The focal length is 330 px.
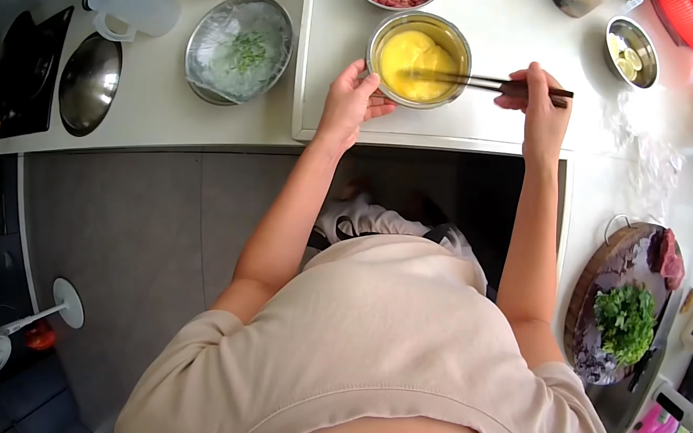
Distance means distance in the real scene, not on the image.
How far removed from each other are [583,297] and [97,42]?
3.986ft

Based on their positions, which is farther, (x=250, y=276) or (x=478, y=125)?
(x=478, y=125)

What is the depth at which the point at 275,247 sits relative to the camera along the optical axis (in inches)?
15.03

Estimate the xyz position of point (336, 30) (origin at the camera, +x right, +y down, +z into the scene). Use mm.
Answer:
(-17, -293, 457)

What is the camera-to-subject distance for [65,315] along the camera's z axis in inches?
59.80

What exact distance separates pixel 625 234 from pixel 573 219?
12.1 cm

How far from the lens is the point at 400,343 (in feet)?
0.686

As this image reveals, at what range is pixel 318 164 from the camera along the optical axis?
1.271 ft

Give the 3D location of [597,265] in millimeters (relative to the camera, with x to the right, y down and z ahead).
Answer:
(434, 93, 437)

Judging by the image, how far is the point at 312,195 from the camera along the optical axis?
396 millimetres

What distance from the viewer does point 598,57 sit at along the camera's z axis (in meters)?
0.409

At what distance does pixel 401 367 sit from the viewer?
0.623 ft

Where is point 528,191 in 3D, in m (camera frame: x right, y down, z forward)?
(0.212, -0.026, 0.337)

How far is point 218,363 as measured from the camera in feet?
0.612

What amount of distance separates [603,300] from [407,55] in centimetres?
53.0

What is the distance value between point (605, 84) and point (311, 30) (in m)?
0.539

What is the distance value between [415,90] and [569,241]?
14.21 inches

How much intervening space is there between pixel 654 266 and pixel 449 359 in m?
0.553

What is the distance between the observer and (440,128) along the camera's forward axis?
1.497ft
